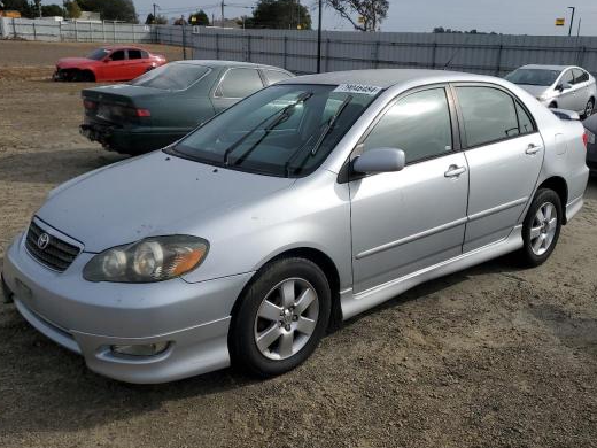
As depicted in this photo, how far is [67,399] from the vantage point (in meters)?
3.07

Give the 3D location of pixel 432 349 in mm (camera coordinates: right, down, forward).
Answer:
(834, 784, 3634)

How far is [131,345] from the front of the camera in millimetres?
2792

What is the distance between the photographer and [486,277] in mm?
4791

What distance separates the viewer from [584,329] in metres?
3.93

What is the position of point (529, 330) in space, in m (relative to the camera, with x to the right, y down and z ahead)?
(1.56, 0.71, 3.91)

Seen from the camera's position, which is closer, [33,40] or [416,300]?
[416,300]

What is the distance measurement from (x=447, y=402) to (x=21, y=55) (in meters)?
39.2

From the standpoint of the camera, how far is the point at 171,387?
3194 mm

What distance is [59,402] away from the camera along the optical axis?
9.96 feet

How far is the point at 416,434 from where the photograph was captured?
283 cm

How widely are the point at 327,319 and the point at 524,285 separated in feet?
6.70

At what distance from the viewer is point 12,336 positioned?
12.0ft

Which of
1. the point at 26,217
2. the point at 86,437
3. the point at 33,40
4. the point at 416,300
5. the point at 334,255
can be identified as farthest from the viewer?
the point at 33,40

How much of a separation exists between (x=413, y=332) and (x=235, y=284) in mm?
1470

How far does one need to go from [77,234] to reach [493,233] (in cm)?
296

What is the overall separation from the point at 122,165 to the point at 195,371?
1.76 m

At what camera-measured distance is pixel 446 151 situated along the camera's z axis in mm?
4005

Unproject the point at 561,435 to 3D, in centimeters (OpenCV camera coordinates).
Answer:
(129, 104, 283)

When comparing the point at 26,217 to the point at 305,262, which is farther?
the point at 26,217

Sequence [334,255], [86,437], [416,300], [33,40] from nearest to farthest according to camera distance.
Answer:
[86,437] → [334,255] → [416,300] → [33,40]

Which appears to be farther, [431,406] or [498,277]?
[498,277]

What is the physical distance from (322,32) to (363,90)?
23.1 metres
